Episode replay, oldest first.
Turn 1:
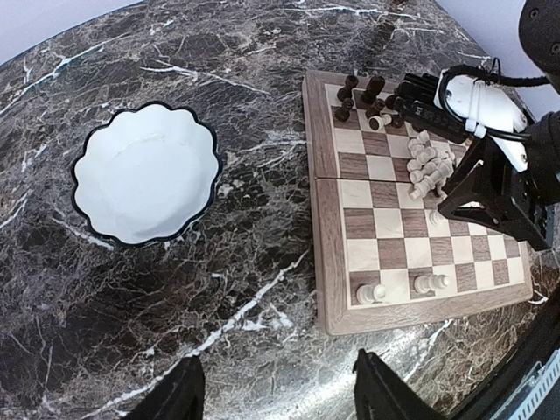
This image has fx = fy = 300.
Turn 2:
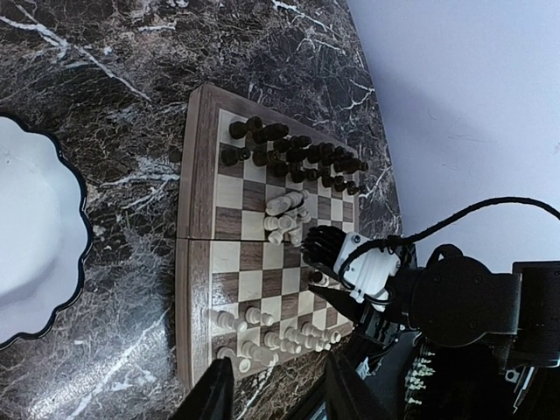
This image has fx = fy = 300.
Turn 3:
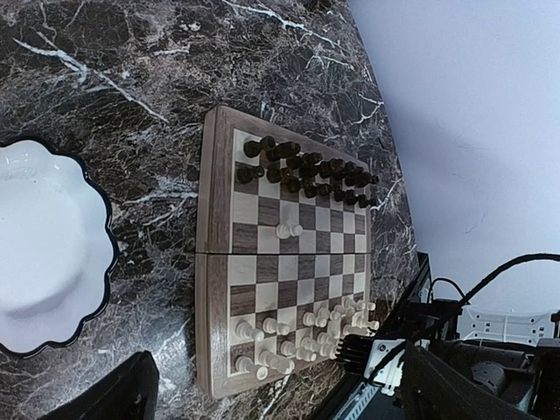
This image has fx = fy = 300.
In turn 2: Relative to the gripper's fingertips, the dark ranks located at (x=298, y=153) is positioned 2.4 cm to the right, 1.2 cm up and 26.5 cm forward.
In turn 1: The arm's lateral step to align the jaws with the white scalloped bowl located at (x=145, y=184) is 12.7 cm to the left.
